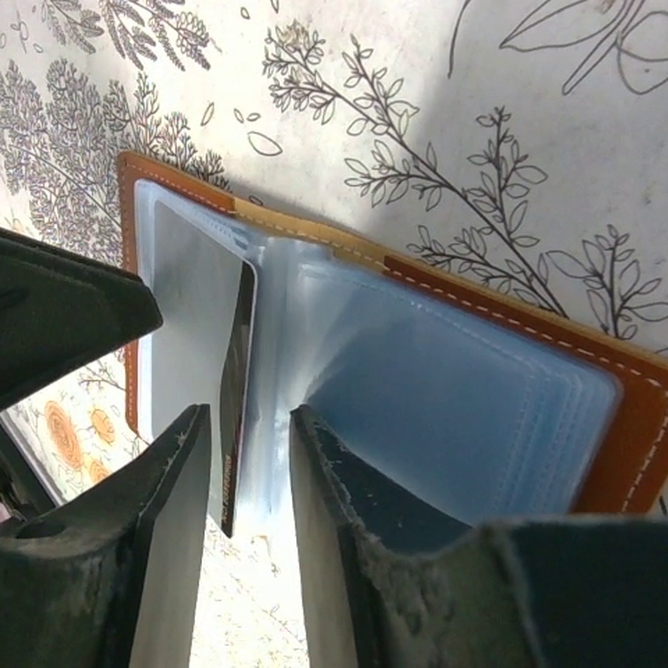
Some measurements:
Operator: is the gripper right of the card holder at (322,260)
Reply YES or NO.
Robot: NO.
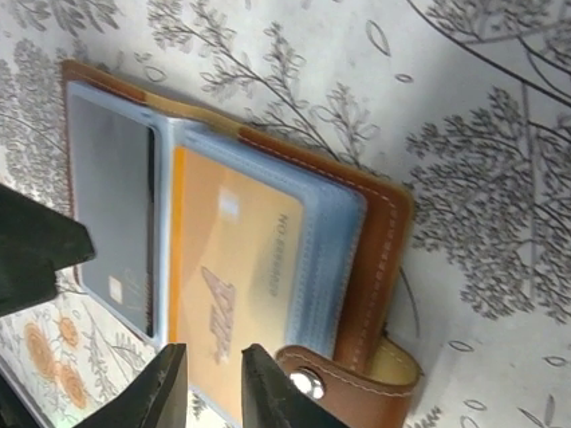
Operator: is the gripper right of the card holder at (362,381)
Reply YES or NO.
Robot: NO.
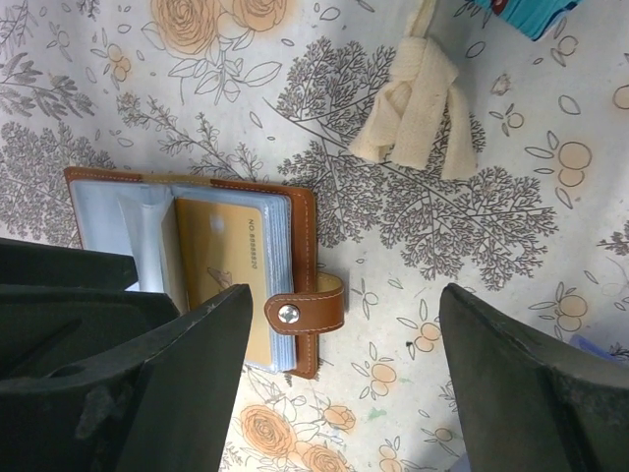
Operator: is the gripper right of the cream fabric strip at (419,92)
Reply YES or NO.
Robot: NO.
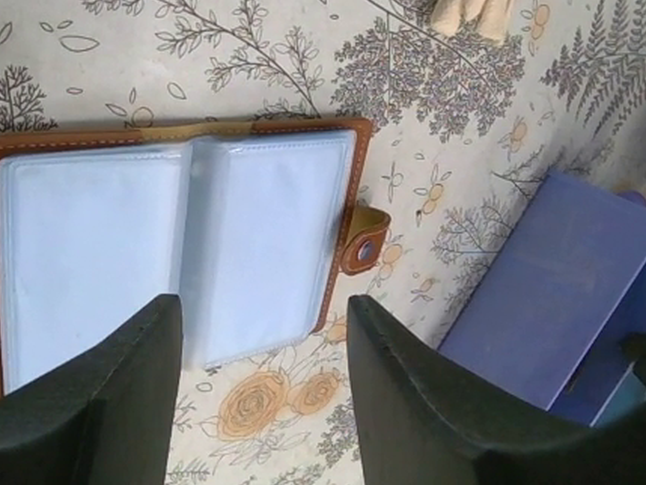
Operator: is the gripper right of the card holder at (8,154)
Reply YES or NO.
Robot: YES.
